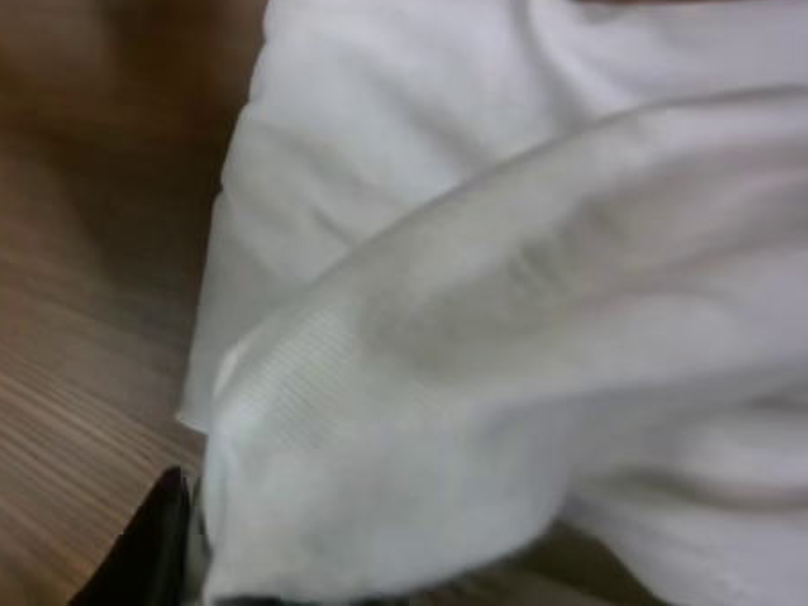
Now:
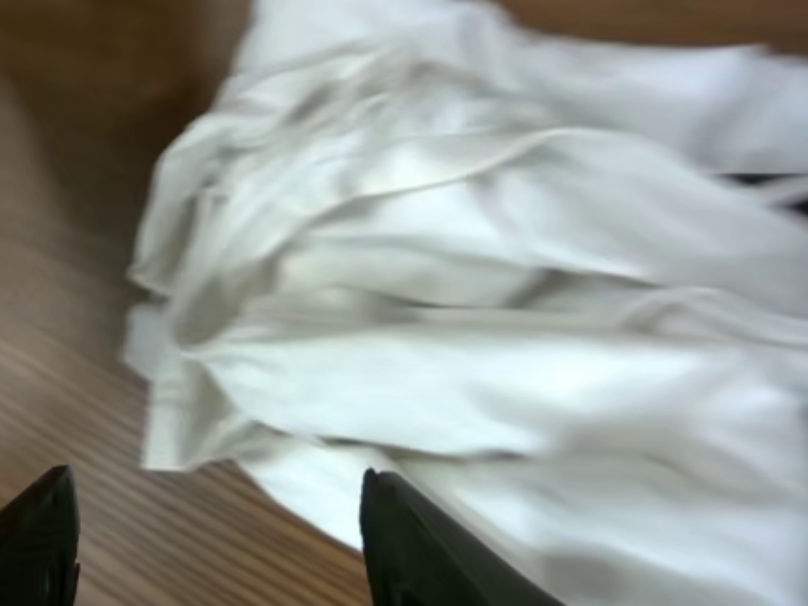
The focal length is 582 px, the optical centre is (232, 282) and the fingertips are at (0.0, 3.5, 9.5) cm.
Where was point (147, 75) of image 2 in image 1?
[160, 114]
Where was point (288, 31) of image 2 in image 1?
[301, 46]
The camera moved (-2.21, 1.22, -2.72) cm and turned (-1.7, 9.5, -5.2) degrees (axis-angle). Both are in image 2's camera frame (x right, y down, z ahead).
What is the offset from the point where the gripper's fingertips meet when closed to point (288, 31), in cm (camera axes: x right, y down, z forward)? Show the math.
In image 1: (301, 46)
Lens distortion: small
Without the rotation = (301, 46) rotated by (1.7, -9.5, 5.2) degrees = (226, 31)
Shift in x = 226 - 288 = -62 px
Pixels from centre = 226 - 232 = -6 px
Depth = (focal length · move right - pixels from centre · move ahead) / shift = (582 · (-2.21) - (-6) · (-2.72)) / (-62) = (-1286.22 - 16.32) / (-62) = -1302.54 / (-62) = 21.0 cm
Right of the camera = (x - centre x) · depth / focal length = (288 - 232) · 21.0 / 582 = 2.0 cm
Down from the camera = (y - centre y) · depth / focal length = (31 - 282) · 21.0 / 582 = -9.1 cm
Offset = (right, down, depth) - fingertips = (2.0, -9.1, 21.0) - (0.0, 3.5, 9.5) = (2.0, -12.6, 11.5) cm
Between the fingers? no
